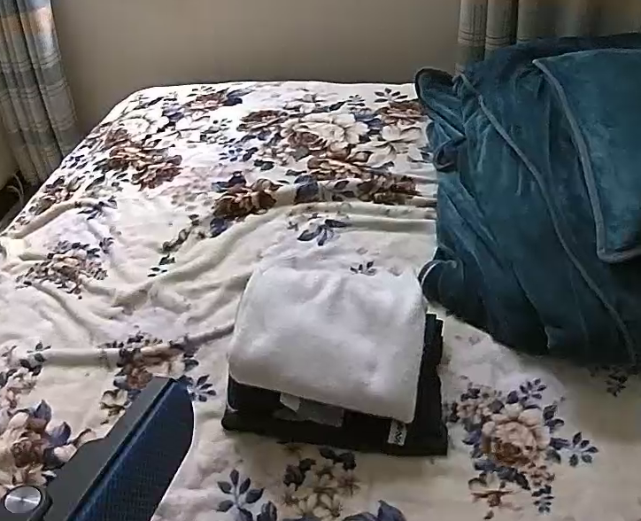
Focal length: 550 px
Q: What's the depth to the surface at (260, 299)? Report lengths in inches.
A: The depth is 27.3 inches.
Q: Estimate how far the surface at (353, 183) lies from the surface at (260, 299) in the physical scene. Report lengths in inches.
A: Roughly 17.5 inches.
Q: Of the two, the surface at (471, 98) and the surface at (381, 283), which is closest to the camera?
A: Pretty sure it's the surface at (381, 283).
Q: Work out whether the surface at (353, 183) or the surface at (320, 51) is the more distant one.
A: The surface at (320, 51), by depth.
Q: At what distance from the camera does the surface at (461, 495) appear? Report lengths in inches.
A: About 23.9 inches from the camera.
